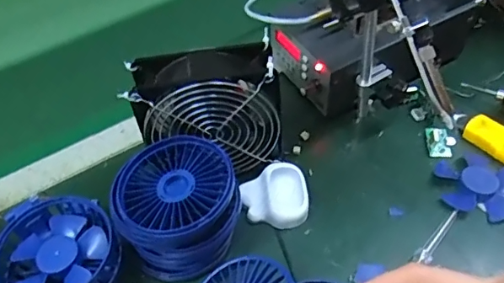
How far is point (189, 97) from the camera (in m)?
0.40
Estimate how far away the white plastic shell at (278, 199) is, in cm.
43.3
